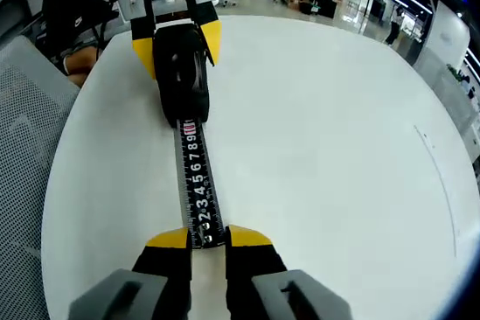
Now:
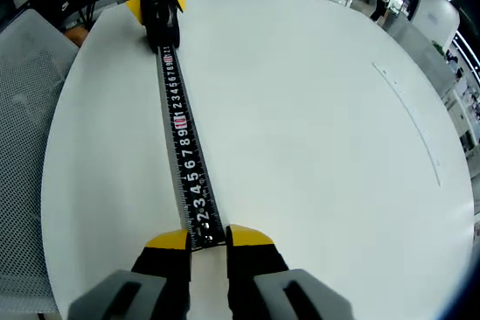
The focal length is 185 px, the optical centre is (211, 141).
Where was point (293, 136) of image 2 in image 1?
[342, 266]
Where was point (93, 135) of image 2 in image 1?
[95, 250]
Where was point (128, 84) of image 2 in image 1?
[137, 179]
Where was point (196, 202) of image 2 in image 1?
moved
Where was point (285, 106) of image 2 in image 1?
[340, 225]
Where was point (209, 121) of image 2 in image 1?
hidden
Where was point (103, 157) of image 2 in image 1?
hidden
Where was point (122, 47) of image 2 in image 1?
[129, 104]
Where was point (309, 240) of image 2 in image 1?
out of view
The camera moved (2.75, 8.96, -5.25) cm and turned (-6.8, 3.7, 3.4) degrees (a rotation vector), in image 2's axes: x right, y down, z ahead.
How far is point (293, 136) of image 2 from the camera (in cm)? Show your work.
Same point in image 1: (342, 266)
Lens distortion: too large to triangulate
Estimated depth ≈ 16.8 cm
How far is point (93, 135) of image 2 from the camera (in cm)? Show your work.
Same point in image 1: (95, 250)
Lens distortion: too large to triangulate
Estimated depth ≈ 16.8 cm
